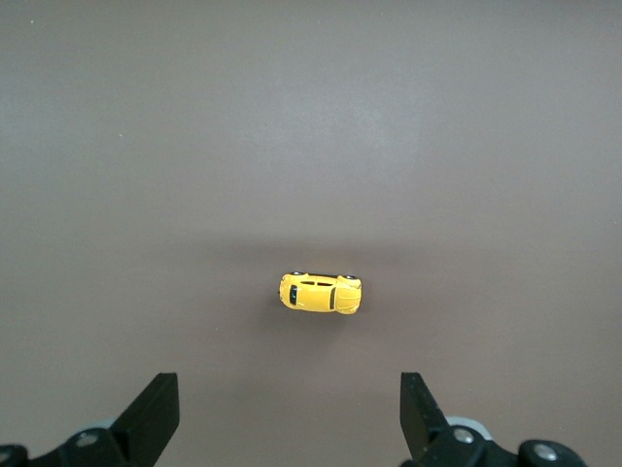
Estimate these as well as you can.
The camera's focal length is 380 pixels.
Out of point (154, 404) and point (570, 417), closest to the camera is point (154, 404).
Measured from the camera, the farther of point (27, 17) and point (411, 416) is point (27, 17).
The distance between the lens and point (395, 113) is 46.9 centimetres.
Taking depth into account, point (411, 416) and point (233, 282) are 40.1 centimetres apart.
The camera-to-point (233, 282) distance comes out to 50.8 centimetres.
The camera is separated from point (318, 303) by 46.7 centimetres.
